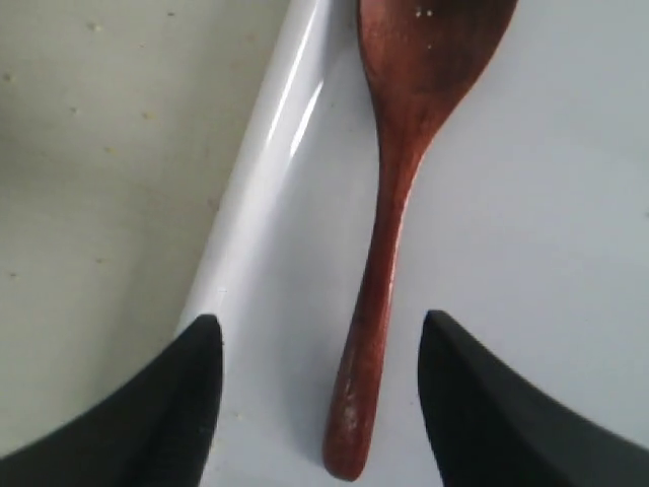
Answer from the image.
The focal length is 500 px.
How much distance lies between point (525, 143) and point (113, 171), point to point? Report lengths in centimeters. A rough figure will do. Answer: Roughly 13 cm.
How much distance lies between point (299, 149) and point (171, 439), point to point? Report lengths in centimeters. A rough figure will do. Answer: Roughly 10 cm.
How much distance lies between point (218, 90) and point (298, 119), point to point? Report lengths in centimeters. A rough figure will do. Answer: Roughly 3 cm.
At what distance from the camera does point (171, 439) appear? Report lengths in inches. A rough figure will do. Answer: Roughly 3 in.
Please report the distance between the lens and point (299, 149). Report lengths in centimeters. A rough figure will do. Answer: Roughly 16 cm.
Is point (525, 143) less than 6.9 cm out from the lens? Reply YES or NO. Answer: NO.
